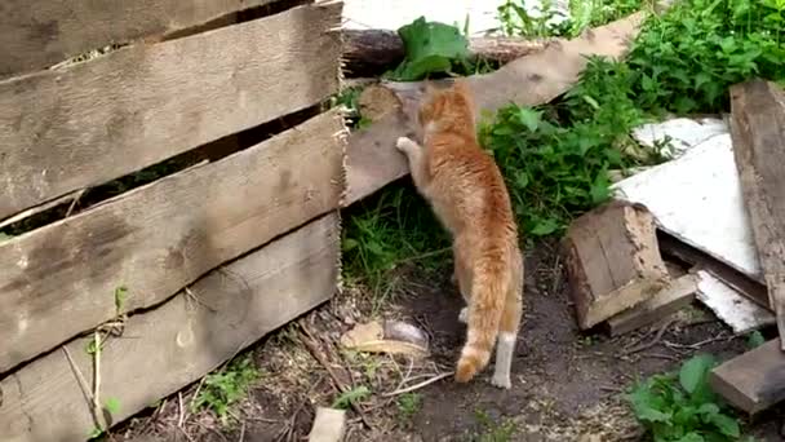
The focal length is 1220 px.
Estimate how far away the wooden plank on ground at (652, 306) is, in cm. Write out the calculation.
Endpoints: (610, 334), (697, 281)
True span ≈ 34.9 cm
Span in pixels = √((697 - 610)² + (334 - 281)²) = 102 px
Depth = focal length · true span / span in pixels = 1220 · 34.9 / 102 = 417.4 cm
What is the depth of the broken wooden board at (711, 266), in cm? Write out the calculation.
Endpoints: (657, 237), (768, 299)
True span ≈ 45.2 cm
Span in pixels = √((768 - 657)² + (299 - 237)²) = 127 px
Depth = focal length · true span / span in pixels = 1220 · 45.2 / 127 = 434.2 cm
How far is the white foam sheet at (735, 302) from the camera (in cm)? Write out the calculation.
Endpoints: (695, 272), (774, 323)
True span ≈ 32.6 cm
Span in pixels = √((774 - 695)² + (323 - 272)²) = 94 px
Depth = focal length · true span / span in pixels = 1220 · 32.6 / 94 = 423.1 cm
